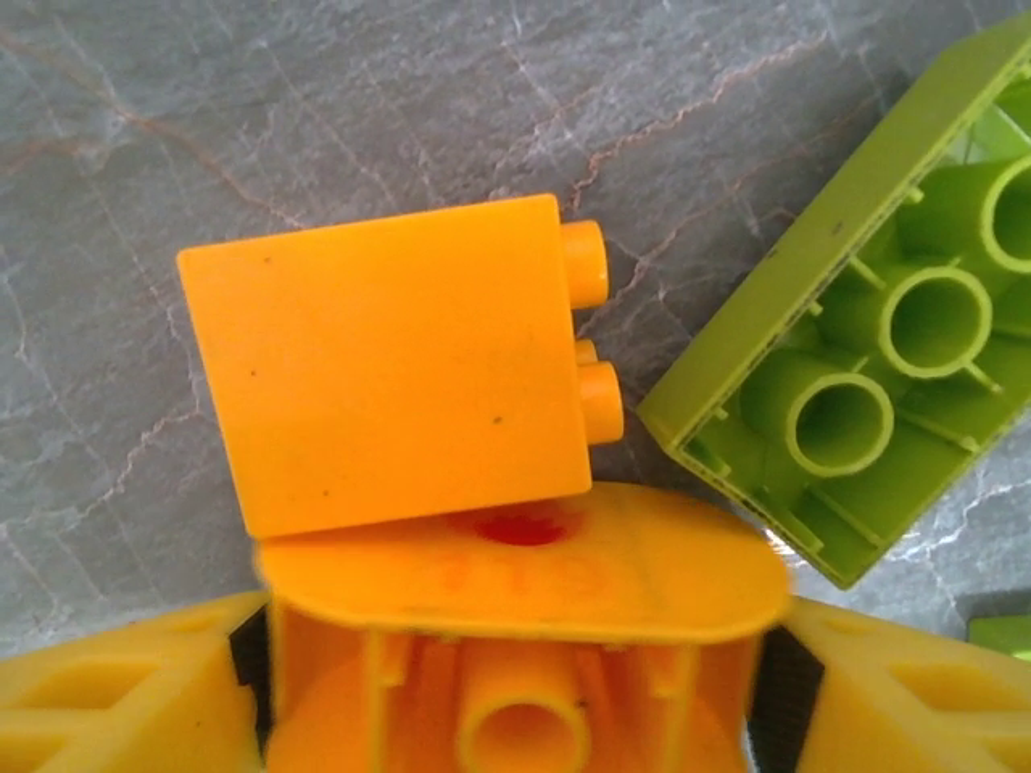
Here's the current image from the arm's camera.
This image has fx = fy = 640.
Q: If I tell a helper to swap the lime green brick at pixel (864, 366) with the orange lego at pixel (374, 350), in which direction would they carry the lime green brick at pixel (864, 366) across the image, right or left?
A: left
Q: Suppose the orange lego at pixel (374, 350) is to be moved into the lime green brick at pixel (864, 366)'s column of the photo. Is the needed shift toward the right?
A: yes
